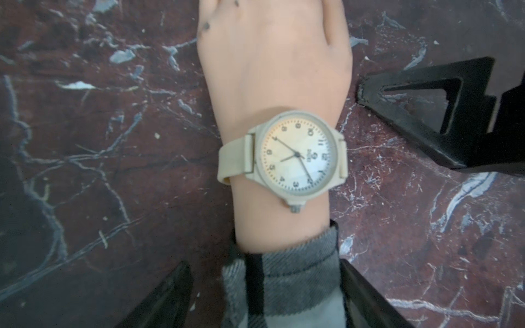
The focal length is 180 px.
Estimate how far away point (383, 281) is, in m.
0.131
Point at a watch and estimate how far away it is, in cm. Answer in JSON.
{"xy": [288, 154], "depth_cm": 7.4}
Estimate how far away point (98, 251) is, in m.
0.097
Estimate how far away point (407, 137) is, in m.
0.132
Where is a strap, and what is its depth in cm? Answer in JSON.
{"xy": [241, 165], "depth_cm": 8.0}
